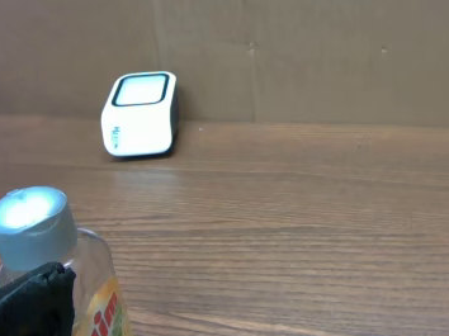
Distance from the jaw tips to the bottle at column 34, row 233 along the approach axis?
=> about 6.2 centimeters
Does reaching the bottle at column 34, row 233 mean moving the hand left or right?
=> left
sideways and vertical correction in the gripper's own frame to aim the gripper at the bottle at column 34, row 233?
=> left by 10.3 centimeters and down by 3.4 centimeters
